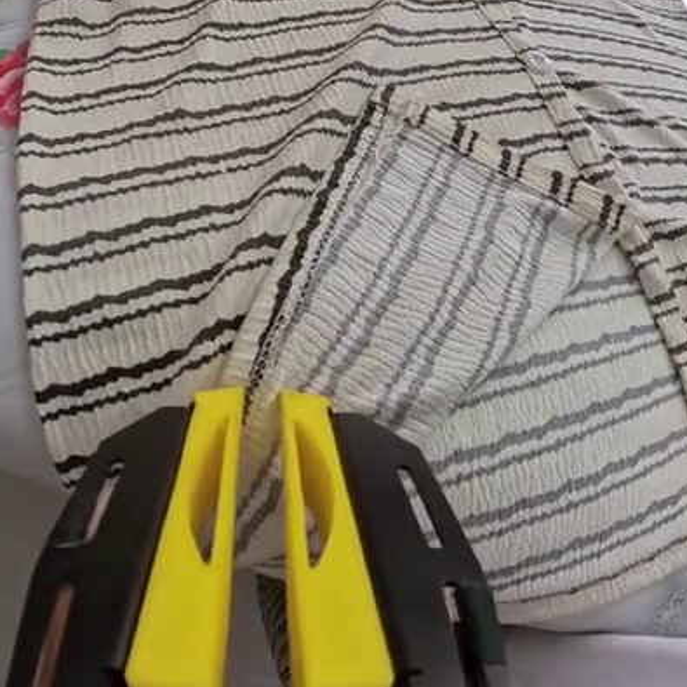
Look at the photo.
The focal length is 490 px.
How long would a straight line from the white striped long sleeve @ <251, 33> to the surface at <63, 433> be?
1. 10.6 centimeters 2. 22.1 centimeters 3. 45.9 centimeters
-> 2.
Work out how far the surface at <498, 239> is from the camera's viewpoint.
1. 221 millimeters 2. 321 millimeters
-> 1.
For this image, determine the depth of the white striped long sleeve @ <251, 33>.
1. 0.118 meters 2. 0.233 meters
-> 2.
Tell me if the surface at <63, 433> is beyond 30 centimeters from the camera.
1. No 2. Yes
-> 1.
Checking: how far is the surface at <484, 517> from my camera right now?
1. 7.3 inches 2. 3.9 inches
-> 1.
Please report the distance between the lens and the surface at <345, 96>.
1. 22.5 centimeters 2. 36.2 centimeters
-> 1.
